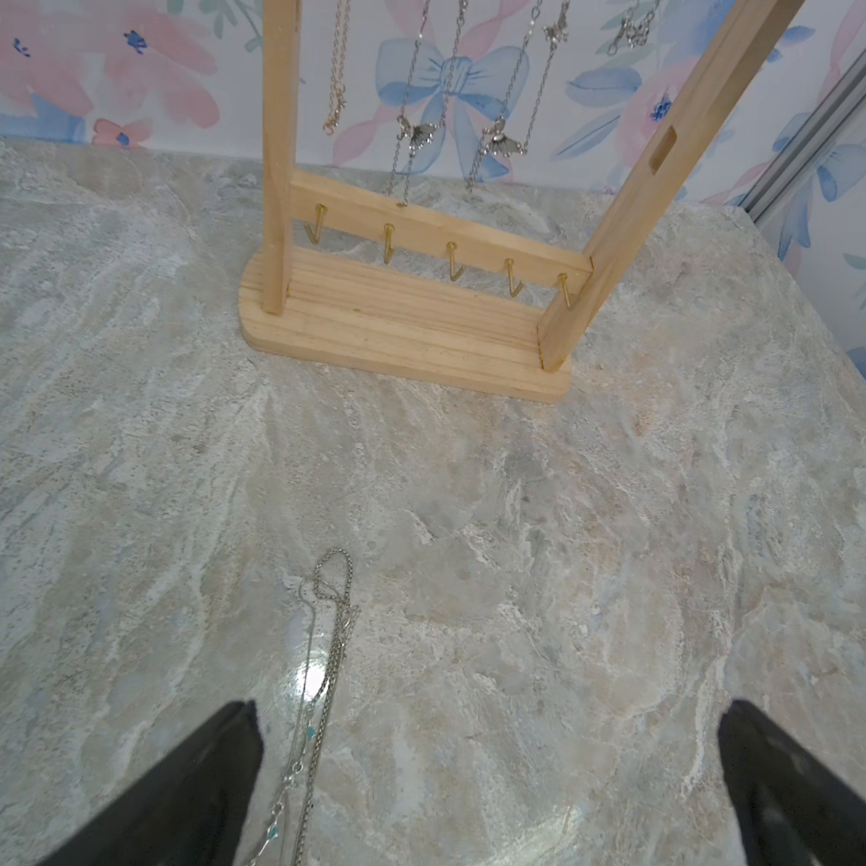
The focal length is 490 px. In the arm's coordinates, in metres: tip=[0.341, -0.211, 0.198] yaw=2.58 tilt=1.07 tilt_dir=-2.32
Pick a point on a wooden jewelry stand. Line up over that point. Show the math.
Wooden jewelry stand: at (334, 310)
Where the gripper would land: (366, 753)
Gap right in the image ≈ -0.060 m
Gap up in the image ≈ 0.255 m
Image right, in the arm's axes = (cos(yaw), sin(yaw)) = (cos(2.58), sin(2.58)) = (-0.846, 0.533)
Image up, in the arm's axes = (-sin(yaw), cos(yaw)) = (-0.533, -0.846)
Move = gap right * image right + gap up * image up = -0.060 * (-0.846, 0.533) + 0.255 * (-0.533, -0.846) = (-0.085, -0.248) m
Target = tip + move = (0.341, -0.211) + (-0.085, -0.248) = (0.256, -0.459) m
Distance to move = sqrt((-0.085)^2 + (-0.248)^2) = 0.262 m
Lined up before the move (within 0.02 m)? 0.262 >= 0.02, so no
